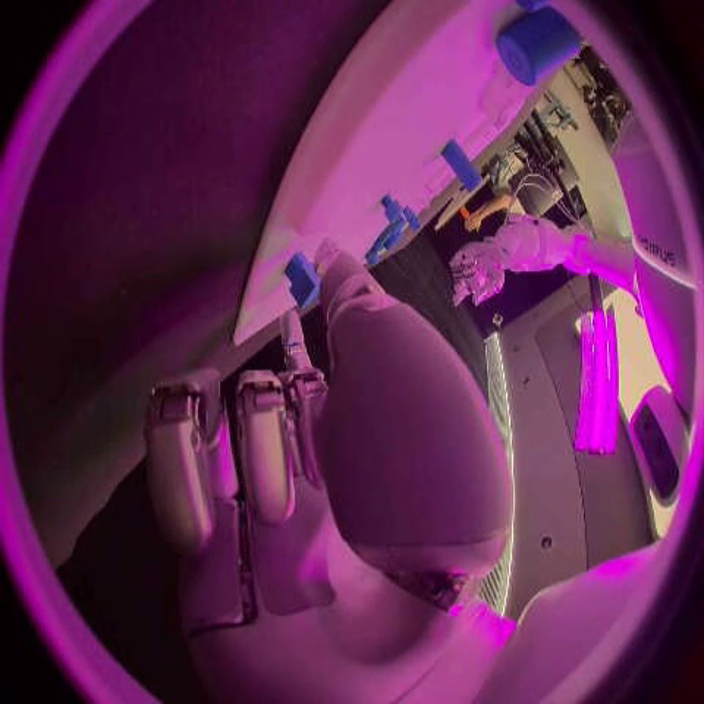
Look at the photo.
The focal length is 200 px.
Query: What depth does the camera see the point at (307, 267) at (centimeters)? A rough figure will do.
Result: 12 centimeters.
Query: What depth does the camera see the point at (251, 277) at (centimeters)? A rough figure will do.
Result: 10 centimeters.
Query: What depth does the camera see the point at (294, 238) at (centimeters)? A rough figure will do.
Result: 10 centimeters.
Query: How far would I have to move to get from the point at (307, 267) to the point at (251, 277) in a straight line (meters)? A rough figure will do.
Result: 0.03 meters.
